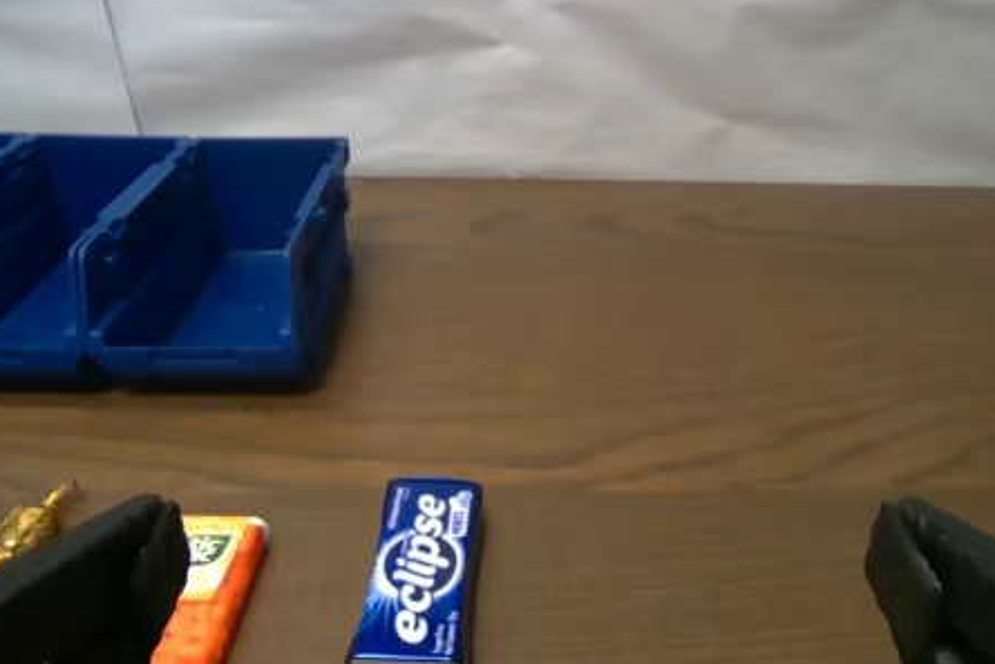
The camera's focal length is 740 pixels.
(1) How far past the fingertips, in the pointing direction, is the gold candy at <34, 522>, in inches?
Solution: 5.1 inches.
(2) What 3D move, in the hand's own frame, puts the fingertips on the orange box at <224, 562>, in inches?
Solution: Left: 4.6 inches, down: 5.8 inches and forward: 4.4 inches.
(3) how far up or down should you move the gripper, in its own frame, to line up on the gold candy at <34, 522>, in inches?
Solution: Down: 5.9 inches.
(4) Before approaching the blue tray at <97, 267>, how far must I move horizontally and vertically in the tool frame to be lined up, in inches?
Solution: Left: 8.4 inches and down: 3.4 inches.
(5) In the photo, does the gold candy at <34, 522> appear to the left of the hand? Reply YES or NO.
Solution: YES.
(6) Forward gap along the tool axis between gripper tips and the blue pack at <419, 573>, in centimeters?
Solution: 10.5 centimeters.
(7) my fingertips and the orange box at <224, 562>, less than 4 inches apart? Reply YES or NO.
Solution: NO.
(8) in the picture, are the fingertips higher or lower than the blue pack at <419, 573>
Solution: Higher.
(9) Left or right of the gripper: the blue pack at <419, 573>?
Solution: Left.
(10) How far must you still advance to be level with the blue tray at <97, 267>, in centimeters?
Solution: 22.7 centimeters.
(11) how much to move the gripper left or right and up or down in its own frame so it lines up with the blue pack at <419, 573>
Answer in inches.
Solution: Left: 1.7 inches and down: 5.7 inches.
